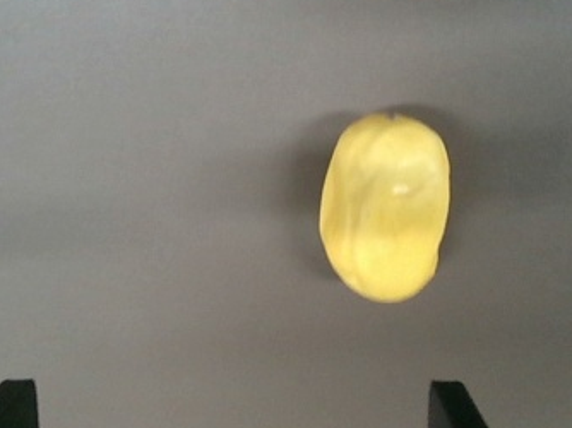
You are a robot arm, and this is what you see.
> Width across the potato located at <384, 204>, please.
5.8 cm.
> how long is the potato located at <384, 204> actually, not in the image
8.7 cm.
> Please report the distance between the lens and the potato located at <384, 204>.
28.8 cm.
